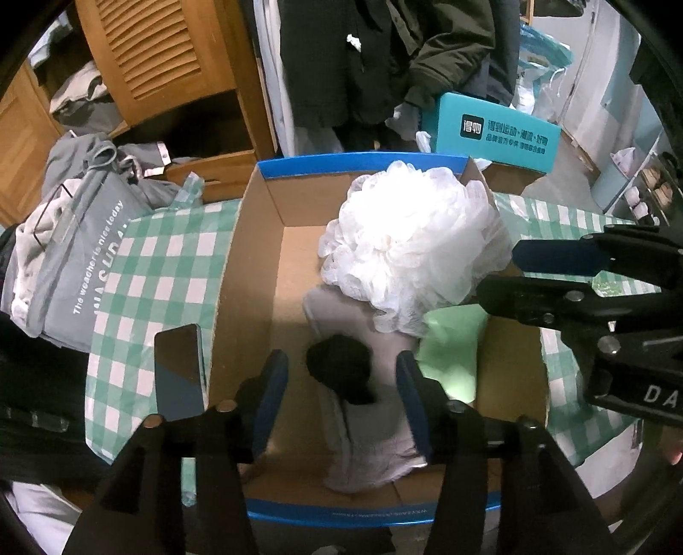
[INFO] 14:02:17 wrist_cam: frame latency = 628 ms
Quick one: depth of the surface at (133,296)? Tell me briefly. Estimated at 30.5 centimeters.
In terms of depth, which comes first from the camera: the green checked tablecloth seen at (162,273) or the phone seen at (177,376)? Answer in a sentence. It looks like the phone is nearer.
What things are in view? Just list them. Box, bath pouf, cloths, phone, checked tablecloth, bags, hanging clothes, grippers
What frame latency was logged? The logged frame latency was 628 ms.
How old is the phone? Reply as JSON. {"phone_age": null, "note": "can't tell from the photo"}
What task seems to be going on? Picking or placing items in a box
